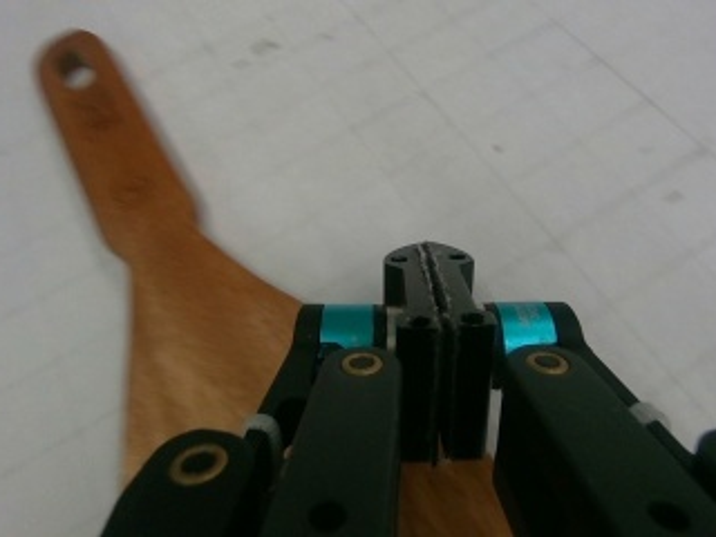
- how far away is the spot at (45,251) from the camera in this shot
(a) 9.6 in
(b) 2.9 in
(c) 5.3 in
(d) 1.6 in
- (c)
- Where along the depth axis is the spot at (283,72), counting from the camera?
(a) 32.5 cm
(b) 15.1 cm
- (b)
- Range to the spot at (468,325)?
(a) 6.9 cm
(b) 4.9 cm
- (a)
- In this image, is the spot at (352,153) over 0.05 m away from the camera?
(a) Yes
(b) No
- (a)
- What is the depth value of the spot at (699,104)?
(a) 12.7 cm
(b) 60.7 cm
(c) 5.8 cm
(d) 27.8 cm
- (a)
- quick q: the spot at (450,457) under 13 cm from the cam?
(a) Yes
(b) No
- (a)
